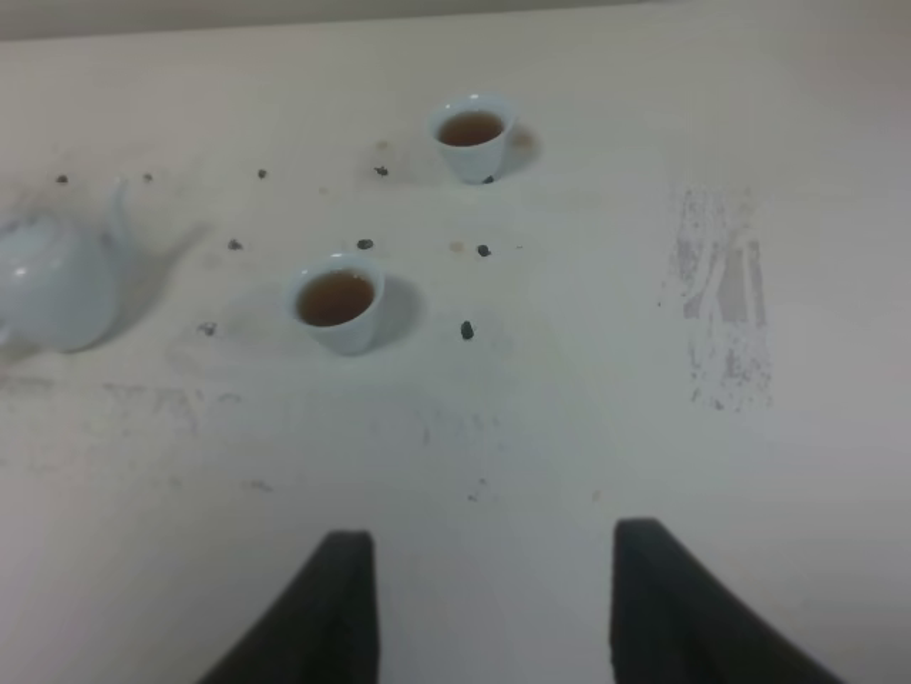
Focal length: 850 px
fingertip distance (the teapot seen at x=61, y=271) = 43 cm
